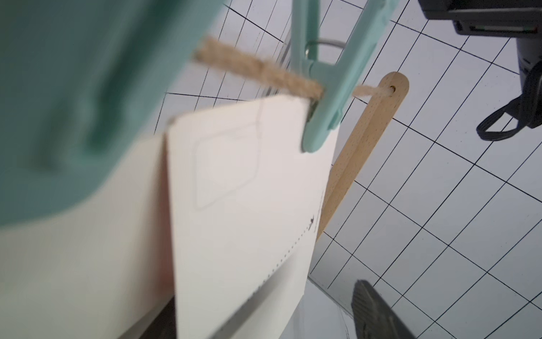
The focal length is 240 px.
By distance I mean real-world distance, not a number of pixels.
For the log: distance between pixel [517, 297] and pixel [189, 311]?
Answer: 27.3 in
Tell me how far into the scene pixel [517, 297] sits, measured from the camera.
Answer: 19.8 in
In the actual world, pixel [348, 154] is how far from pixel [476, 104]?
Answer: 15.6 in
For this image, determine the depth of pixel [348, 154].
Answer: 10.1 in
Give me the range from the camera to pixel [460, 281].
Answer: 21.2 in
